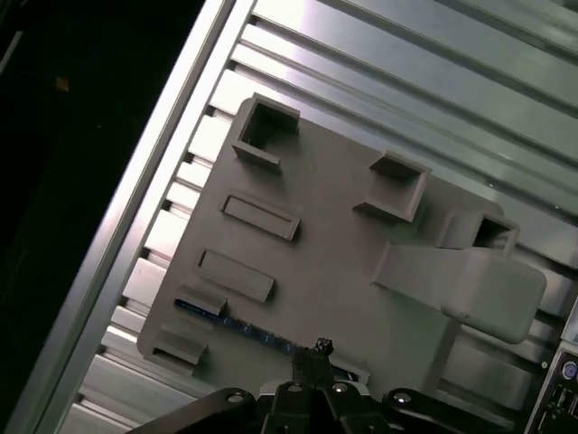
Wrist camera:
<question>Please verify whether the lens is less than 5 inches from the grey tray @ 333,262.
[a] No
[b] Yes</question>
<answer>a</answer>
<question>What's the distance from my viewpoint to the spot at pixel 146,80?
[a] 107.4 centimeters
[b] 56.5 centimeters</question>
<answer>a</answer>
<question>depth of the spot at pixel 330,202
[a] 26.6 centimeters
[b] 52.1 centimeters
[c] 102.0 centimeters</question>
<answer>a</answer>
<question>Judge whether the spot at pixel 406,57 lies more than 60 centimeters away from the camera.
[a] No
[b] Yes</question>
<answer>a</answer>
